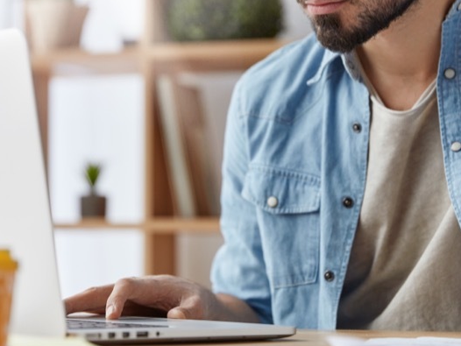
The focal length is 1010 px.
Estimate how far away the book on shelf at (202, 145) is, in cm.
263.3
